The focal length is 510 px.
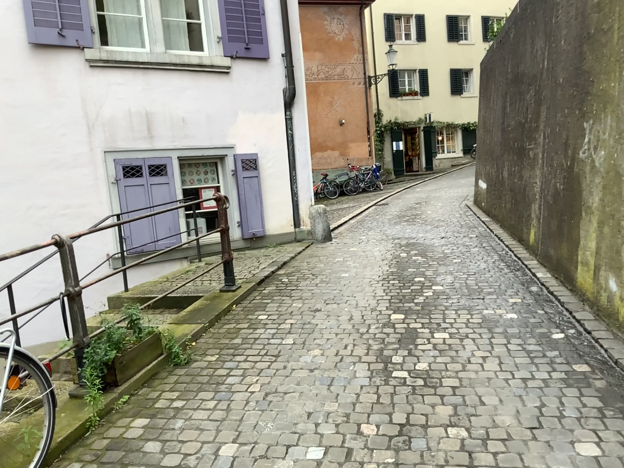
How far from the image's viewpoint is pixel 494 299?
13.8 feet

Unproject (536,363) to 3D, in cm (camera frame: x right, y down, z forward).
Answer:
(136, 77, 306)

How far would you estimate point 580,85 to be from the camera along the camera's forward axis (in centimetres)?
433

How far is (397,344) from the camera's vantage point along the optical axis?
3.49m

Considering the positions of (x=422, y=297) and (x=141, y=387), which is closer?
(x=141, y=387)

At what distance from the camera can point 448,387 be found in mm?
2842

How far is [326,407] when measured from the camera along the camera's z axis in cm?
274

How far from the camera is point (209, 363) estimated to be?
3.42m

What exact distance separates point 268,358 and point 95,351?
1082 millimetres

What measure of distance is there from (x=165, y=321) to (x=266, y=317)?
2.67ft

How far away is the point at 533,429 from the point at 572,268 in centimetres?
230

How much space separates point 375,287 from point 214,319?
154 centimetres

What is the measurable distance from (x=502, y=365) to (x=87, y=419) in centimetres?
234

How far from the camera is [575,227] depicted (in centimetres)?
427

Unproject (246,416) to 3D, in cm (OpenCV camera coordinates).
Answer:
(-32, 96, 271)

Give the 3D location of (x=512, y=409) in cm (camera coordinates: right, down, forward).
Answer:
(103, 88, 257)

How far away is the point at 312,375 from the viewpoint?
10.3 ft

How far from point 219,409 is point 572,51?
4202mm

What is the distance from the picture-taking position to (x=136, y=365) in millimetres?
3227
